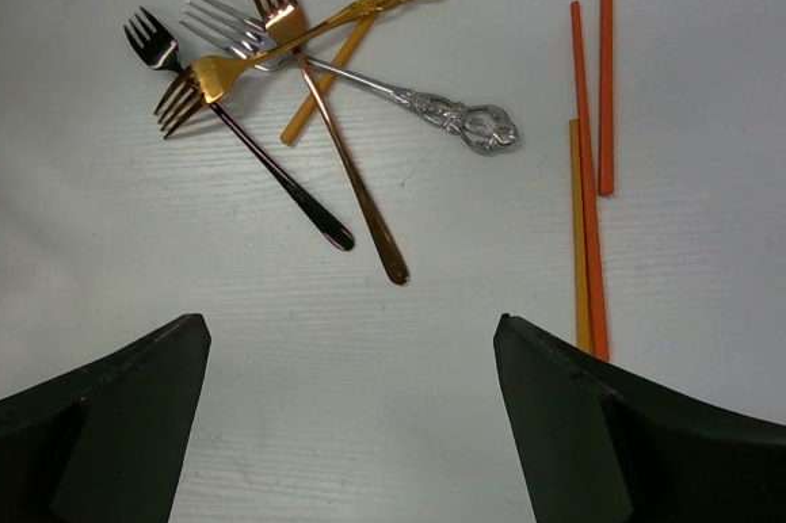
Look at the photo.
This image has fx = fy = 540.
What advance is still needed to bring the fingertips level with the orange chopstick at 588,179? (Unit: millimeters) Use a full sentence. To be level with the orange chopstick at 588,179, the gripper must still advance 124 millimeters.
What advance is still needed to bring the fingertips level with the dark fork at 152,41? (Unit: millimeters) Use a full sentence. To be level with the dark fork at 152,41, the gripper must still advance 222 millimeters.
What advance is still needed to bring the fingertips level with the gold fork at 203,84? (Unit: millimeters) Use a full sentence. To be level with the gold fork at 203,84, the gripper must still advance 188 millimeters.
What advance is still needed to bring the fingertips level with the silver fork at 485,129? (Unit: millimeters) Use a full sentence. To be level with the silver fork at 485,129, the gripper must still advance 154 millimeters.
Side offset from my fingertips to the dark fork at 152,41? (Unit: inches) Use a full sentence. Measured left/right from the fingertips, the dark fork at 152,41 sits 4.7 inches to the left.
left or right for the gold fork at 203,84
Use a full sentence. For alignment with the gold fork at 203,84, the direction of travel is left.
